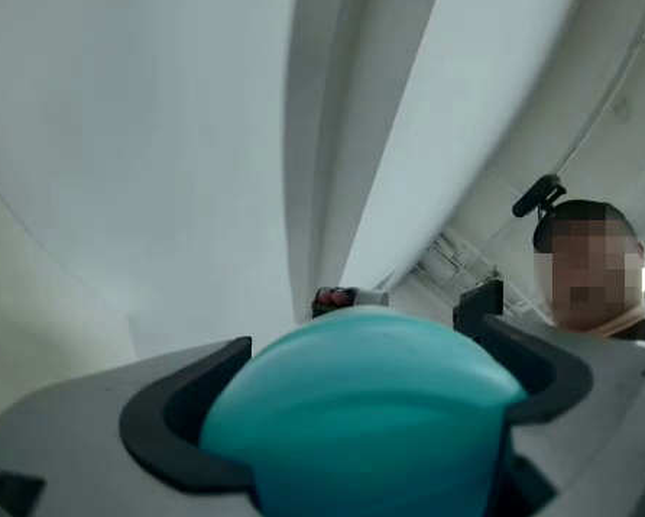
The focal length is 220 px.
Please tell me the depth of point (456,215) as seen from the camera.
Options: 133.6 inches | 79.8 inches | 223.9 inches
79.8 inches
Which is at less depth: point (298,236) or point (524,255)?
Options: point (524,255) | point (298,236)
point (298,236)
the depth at point (515,61)?
Options: 8.8 inches | 15.8 inches
15.8 inches
